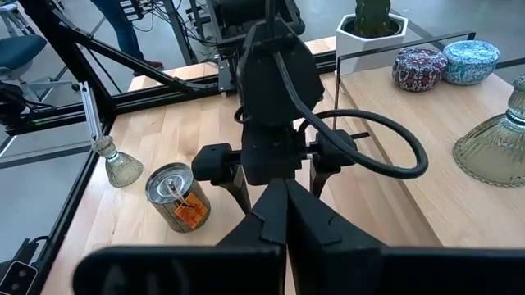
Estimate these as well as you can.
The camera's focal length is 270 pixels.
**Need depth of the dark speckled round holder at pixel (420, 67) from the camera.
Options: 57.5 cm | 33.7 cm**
33.7 cm

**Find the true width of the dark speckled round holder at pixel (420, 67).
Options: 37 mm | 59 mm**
59 mm

